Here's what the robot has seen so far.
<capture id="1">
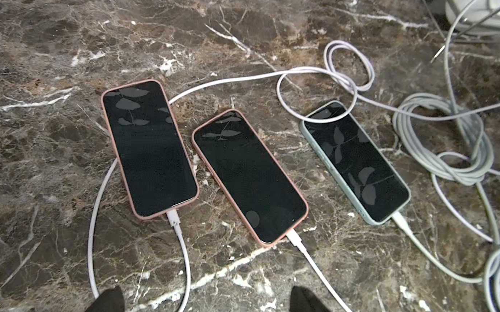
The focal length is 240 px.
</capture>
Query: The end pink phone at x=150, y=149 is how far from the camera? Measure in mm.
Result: 254 mm
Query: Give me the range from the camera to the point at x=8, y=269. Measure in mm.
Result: 184 mm
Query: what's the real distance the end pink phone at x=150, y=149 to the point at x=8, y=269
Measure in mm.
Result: 167 mm
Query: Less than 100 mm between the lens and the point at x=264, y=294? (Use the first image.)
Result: no
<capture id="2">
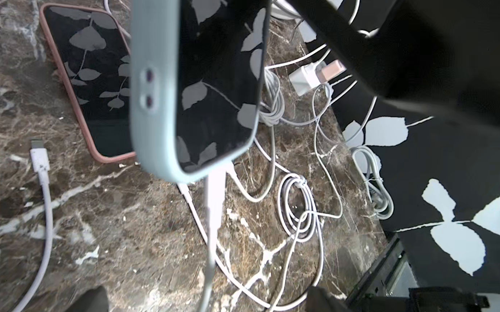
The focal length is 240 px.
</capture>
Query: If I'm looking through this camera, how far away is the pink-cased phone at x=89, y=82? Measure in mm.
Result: 203 mm
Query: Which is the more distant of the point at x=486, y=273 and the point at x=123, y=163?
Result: the point at x=486, y=273
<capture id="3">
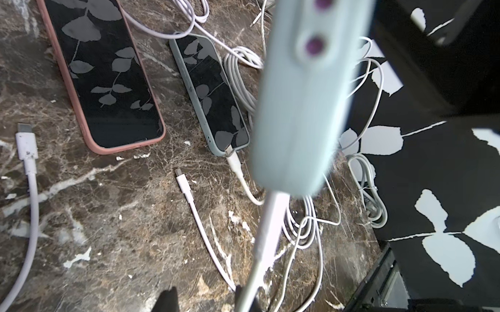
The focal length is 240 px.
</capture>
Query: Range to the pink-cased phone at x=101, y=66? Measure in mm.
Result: 190 mm
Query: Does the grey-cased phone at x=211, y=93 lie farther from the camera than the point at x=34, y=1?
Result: yes
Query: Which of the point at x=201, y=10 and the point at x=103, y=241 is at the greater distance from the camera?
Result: the point at x=201, y=10
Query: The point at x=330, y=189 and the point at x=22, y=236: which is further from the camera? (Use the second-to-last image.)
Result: the point at x=330, y=189
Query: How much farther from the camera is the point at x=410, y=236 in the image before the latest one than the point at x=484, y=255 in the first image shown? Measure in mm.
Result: 311 mm
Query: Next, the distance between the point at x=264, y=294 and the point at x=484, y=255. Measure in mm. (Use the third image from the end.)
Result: 287 mm
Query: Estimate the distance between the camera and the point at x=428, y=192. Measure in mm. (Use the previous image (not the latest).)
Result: 640 mm
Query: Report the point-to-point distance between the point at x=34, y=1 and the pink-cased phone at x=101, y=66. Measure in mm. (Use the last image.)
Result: 68 mm
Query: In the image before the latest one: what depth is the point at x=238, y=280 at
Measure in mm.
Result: 266 mm
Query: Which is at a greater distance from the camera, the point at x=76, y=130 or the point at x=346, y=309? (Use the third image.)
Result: the point at x=346, y=309
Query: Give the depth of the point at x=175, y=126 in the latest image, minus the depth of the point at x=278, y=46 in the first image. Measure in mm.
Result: -139 mm
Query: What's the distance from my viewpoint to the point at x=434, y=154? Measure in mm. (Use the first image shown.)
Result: 365 mm
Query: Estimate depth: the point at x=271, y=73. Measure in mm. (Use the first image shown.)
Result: 347 mm
